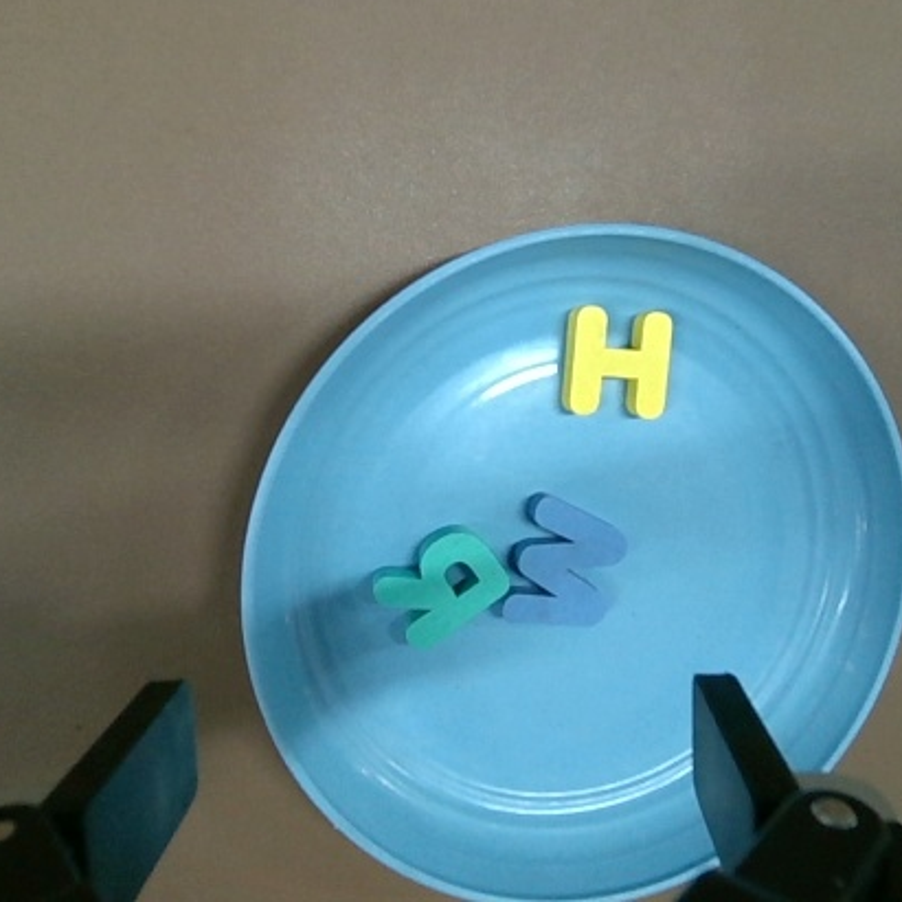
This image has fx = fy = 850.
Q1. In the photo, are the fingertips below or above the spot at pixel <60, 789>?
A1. Above

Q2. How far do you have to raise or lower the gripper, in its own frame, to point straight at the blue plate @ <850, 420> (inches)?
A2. Up: 1.4 inches

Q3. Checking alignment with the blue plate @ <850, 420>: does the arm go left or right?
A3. Right

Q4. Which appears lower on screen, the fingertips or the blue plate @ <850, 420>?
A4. The fingertips

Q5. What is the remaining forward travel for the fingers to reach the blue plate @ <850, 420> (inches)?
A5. Roughly 3.9 inches

